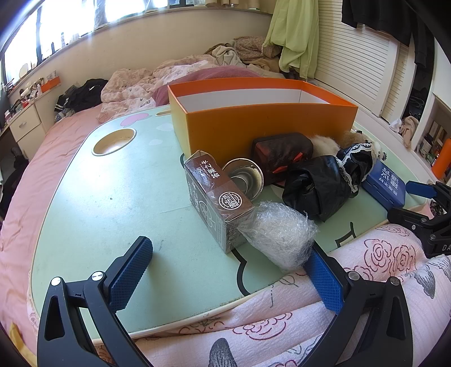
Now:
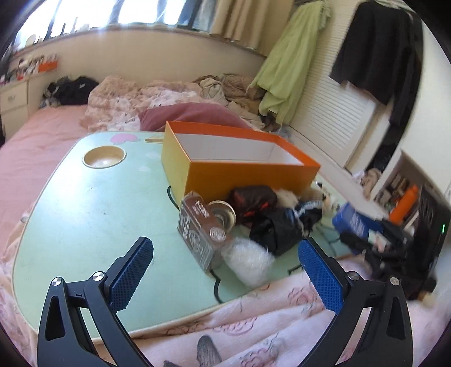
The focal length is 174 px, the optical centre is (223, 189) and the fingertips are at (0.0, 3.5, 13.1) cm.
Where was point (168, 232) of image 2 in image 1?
[180, 206]
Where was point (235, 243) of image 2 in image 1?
[259, 211]
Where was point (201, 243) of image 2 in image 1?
[212, 217]
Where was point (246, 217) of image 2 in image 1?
[276, 174]
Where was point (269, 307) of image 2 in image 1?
[309, 298]
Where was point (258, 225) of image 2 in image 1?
[291, 183]
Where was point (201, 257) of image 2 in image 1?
[217, 234]
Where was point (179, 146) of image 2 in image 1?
[178, 105]
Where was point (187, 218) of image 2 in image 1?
[193, 185]
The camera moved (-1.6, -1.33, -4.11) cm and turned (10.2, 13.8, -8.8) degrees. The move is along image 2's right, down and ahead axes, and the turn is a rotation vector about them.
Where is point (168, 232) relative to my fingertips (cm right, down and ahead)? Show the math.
Match in image 1: (180, 206)
Lens distortion: small
Corrected for the turn = (180, 206) rotated by (-10.2, -13.8, 8.8) degrees = (124, 230)
Parallax in x = 124 - 168 = -44 px
Pixels from centre = 124 - 223 = -99 px
Depth = (focal length * move right - pixels from centre * move ahead) / parallax = (174 * (-1.6) - (-99) * (-4.11)) / (-44) = (-278.4 - 406.89) / (-44) = -685.29 / (-44) = 15.6 cm
Right of the camera ≈ -5.3 cm
Down from the camera ≈ 4.0 cm
From the fingertips = (right, down, depth) - fingertips = (-5.3, 4.0, 15.6) - (0.0, 3.5, 13.1) = (-5.3, 0.5, 2.5) cm
If I closed now, would that point be between the fingertips? no
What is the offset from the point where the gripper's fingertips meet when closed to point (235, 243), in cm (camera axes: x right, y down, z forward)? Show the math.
Match in image 1: (259, 211)
Lens distortion: small
Corrected for the turn = (259, 211) rotated by (-10.2, -13.8, 8.8) degrees = (211, 245)
Parallax in x = 211 - 235 = -24 px
Pixels from centre = 211 - 223 = -12 px
Depth = (focal length * move right - pixels from centre * move ahead) / parallax = (174 * (-1.6) - (-12) * (-4.11)) / (-24) = (-278.4 - 49.32) / (-24) = -327.72 / (-24) = 13.7 cm
Right of the camera ≈ 1.0 cm
Down from the camera ≈ 4.4 cm
From the fingertips = (right, down, depth) - fingertips = (1.0, 4.4, 13.7) - (0.0, 3.5, 13.1) = (1.0, 0.9, 0.6) cm
If I closed now, would that point be between the fingertips? maybe
